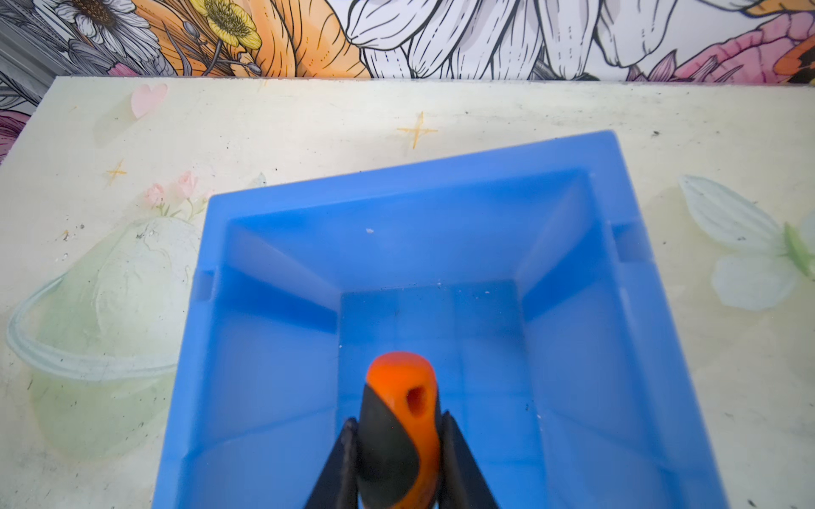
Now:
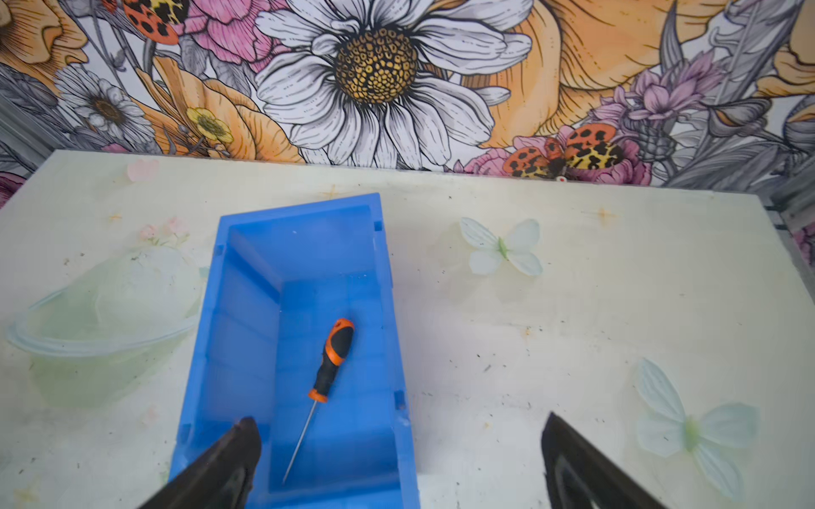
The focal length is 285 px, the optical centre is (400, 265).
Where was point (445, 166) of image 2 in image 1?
[634, 67]
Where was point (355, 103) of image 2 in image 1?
out of view
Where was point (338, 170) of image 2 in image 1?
[426, 88]
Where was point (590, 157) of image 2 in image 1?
out of view
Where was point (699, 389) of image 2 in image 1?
out of view
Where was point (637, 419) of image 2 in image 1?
out of view
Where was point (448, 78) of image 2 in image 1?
out of view
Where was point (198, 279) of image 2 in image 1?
hidden
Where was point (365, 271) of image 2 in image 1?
[487, 283]
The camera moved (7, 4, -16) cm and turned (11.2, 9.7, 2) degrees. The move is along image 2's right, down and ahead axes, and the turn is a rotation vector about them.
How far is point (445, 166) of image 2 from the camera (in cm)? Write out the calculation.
Match in image 1: (634, 67)
Lens distortion: small, but non-square pixels can throw off triangulation
Depth by eye ≈ 44.3 cm
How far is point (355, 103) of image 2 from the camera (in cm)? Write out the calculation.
Match in image 1: out of view, so can't triangulate
Depth by eye ≈ 37.9 cm
